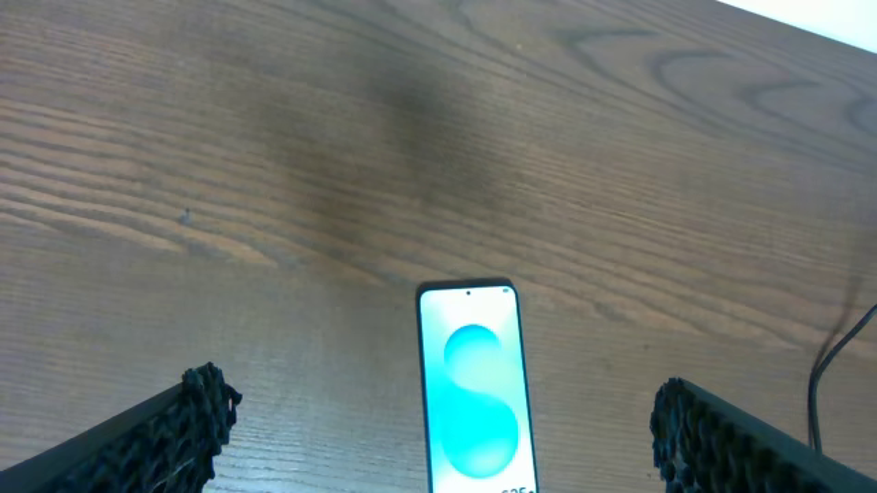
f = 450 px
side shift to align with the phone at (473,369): right: 2.2 centimeters
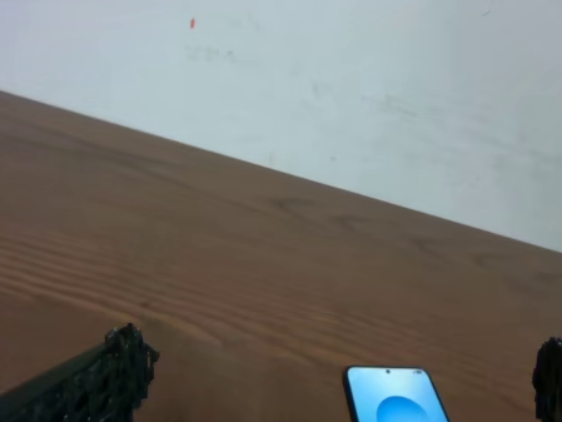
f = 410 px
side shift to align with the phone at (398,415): right: 4.2 centimeters
